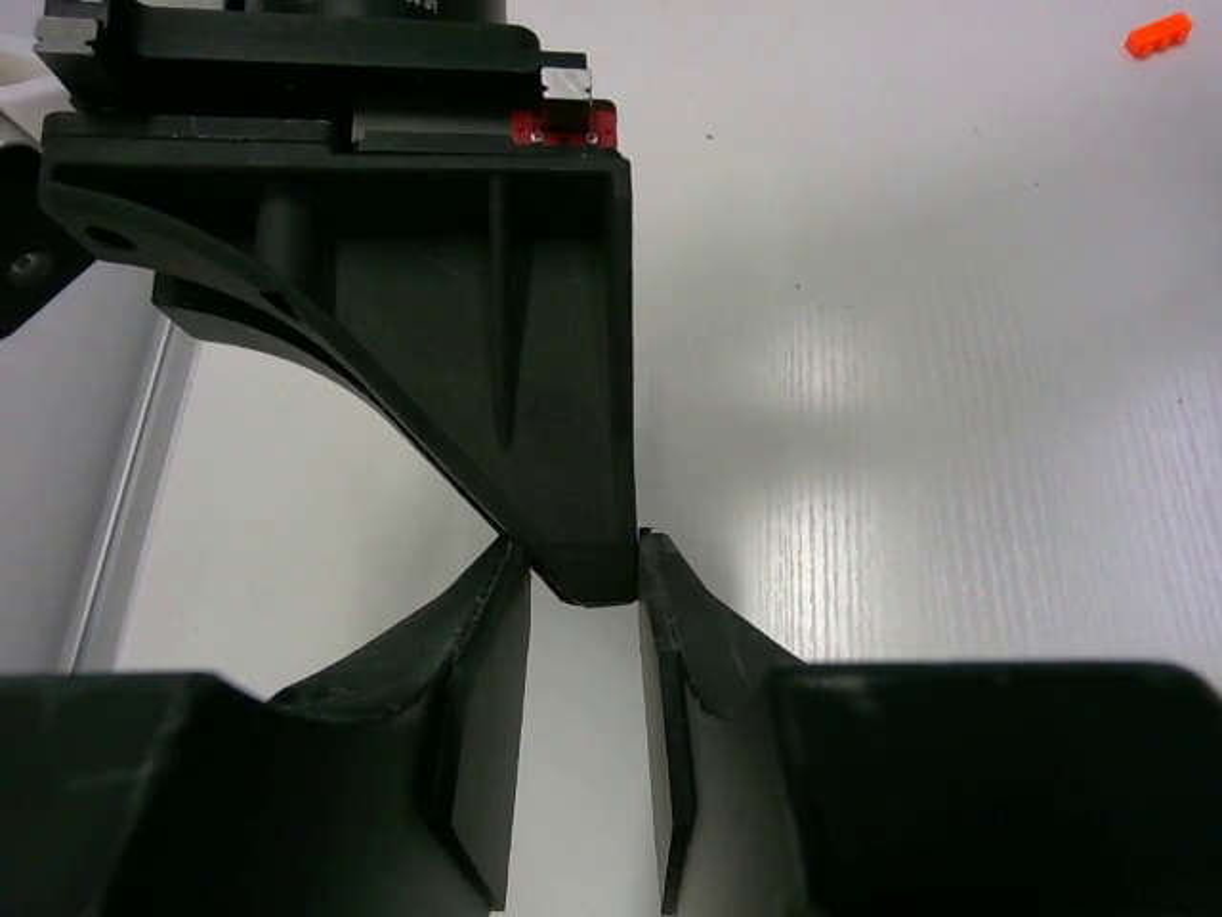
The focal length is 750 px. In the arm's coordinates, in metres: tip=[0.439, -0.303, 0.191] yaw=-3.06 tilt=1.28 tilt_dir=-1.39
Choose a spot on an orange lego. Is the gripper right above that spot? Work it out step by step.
Orange lego: at (1165, 33)
Going straight down, the gripper lands at: (584, 552)
Offset right in the picture ≈ 0.223 m
Offset up in the picture ≈ 0.278 m
Picture right, in the arm's axes = (cos(yaw), sin(yaw)) = (cos(-3.06), sin(-3.06)) = (-0.997, -0.082)
Picture up, in the arm's axes = (-sin(yaw), cos(yaw)) = (0.082, -0.997)
Move = offset right * picture right + offset up * picture up = 0.223 * (-0.997, -0.082) + 0.278 * (0.082, -0.997) = (-0.200, -0.295) m
New position = tip + move = (0.439, -0.303) + (-0.200, -0.295) = (0.239, -0.598) m
Length of the move = sqrt((-0.200)^2 + (-0.295)^2) = 0.356 m
Lined up (within 0.02 m)? 0.356 >= 0.02, so no
